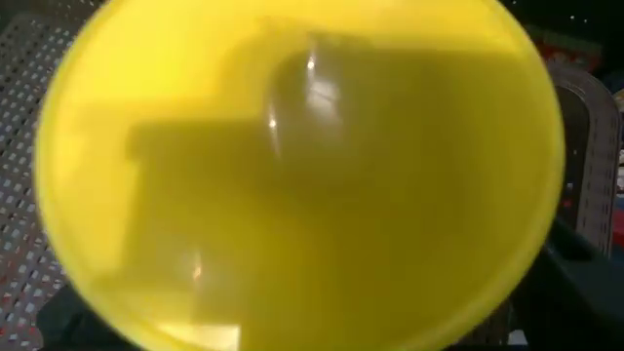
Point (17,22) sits 28.6cm from the camera.
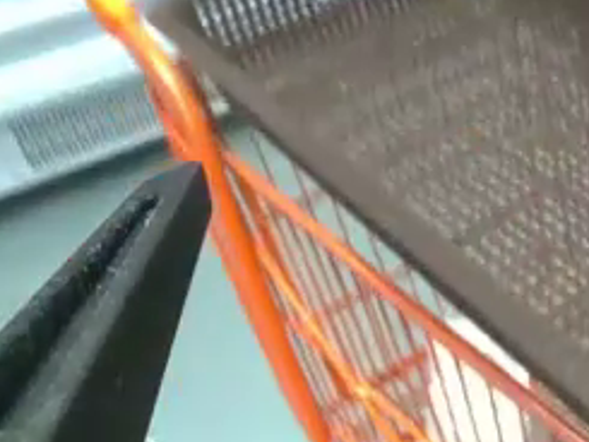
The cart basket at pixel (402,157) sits 53.8cm from the camera.
